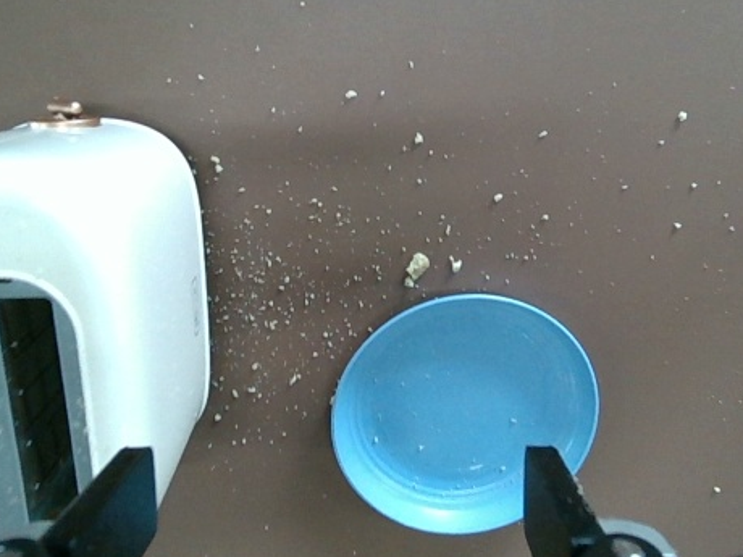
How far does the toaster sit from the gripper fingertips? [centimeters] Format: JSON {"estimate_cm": 18.1}
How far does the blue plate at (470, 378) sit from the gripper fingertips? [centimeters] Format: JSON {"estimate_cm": 32.1}
